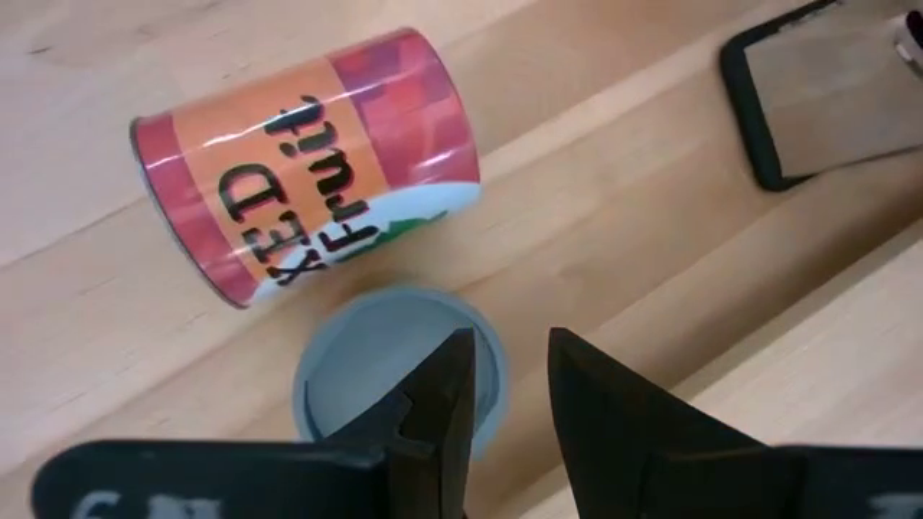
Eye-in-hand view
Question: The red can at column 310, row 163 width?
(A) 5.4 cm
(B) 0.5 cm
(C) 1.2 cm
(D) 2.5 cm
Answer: A

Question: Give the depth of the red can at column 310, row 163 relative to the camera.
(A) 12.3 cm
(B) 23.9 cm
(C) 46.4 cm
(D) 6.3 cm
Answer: A

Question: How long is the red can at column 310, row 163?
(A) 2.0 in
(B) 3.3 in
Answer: B

